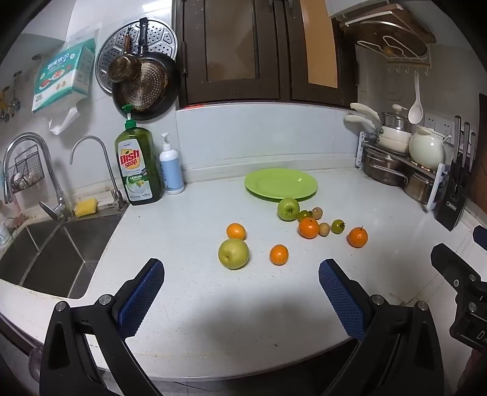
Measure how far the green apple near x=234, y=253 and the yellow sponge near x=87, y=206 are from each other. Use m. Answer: 0.59 meters
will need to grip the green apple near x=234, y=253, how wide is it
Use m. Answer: 0.05 meters
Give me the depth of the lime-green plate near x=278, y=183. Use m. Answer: 0.57 meters
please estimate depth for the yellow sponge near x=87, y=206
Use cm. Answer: 50 centimeters
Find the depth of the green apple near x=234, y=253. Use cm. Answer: 28 centimeters
